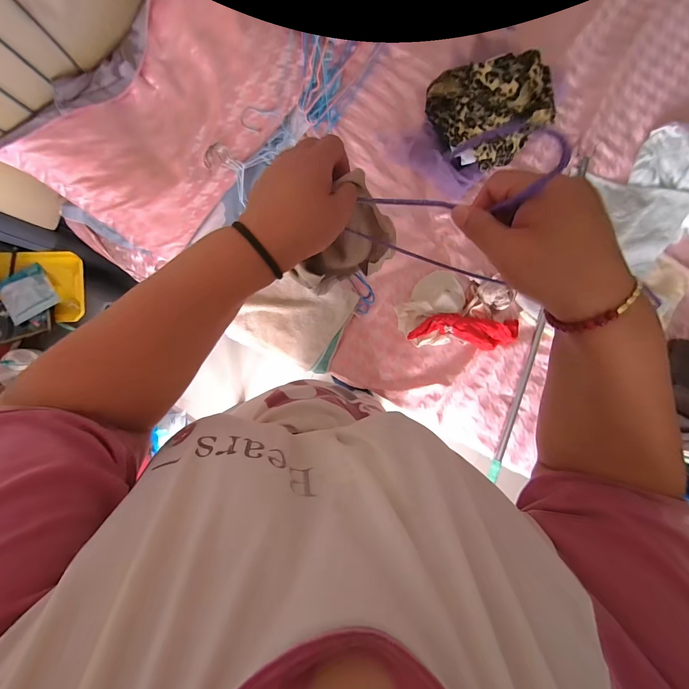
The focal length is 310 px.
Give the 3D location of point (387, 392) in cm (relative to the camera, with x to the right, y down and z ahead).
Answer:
(12.1, 13.5, 86.3)

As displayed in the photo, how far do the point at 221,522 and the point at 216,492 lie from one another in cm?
2.0

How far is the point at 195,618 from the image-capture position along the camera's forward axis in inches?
5.43

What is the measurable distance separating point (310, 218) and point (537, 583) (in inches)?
11.44

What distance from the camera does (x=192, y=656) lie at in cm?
12.8

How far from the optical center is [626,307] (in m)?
0.186

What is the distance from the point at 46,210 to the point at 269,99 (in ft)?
2.130

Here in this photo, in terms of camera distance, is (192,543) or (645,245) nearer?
(192,543)

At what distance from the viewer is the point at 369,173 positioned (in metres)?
0.872

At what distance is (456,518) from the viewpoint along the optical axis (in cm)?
20.8

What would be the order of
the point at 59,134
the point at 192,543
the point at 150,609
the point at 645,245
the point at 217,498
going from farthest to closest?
the point at 645,245
the point at 59,134
the point at 217,498
the point at 192,543
the point at 150,609

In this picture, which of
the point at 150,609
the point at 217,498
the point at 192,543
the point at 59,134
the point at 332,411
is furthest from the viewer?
the point at 59,134

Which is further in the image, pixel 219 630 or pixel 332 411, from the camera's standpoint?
pixel 332 411

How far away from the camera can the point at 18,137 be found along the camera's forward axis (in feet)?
2.108

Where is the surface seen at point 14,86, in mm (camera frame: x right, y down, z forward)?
(-674, -527, 626)

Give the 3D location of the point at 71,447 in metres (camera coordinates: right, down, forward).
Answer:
(-0.171, 0.064, 0.192)

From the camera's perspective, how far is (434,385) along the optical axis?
0.849 metres

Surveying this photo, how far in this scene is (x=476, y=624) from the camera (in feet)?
0.501

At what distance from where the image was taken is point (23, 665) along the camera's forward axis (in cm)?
11.4

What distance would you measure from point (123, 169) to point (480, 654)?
100.1 cm

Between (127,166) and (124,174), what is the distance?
21mm

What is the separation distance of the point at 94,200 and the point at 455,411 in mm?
1057

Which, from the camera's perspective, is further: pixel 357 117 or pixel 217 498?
pixel 357 117
